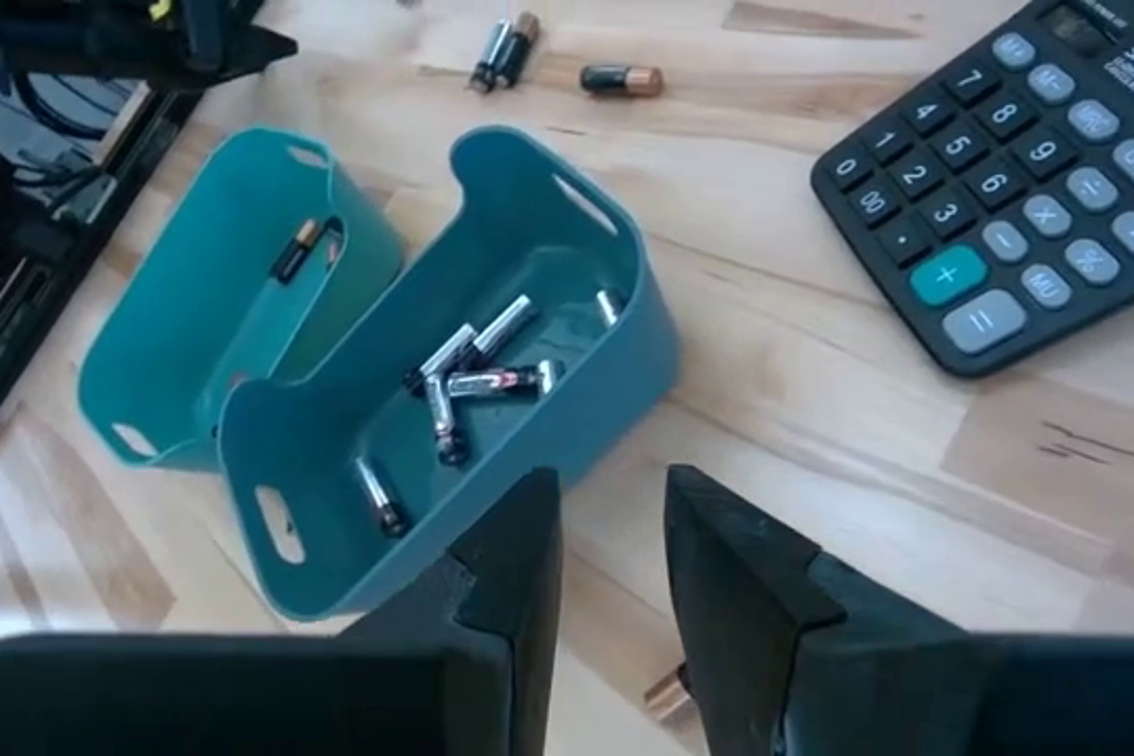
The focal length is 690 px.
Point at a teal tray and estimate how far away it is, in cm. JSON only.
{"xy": [213, 325], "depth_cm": 46.8}
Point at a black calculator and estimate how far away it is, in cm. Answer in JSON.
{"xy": [1013, 194], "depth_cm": 23.6}
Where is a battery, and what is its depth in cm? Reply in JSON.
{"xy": [606, 81], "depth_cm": 37.9}
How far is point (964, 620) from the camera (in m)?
0.218
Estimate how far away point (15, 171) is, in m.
0.641
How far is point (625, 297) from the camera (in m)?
0.321
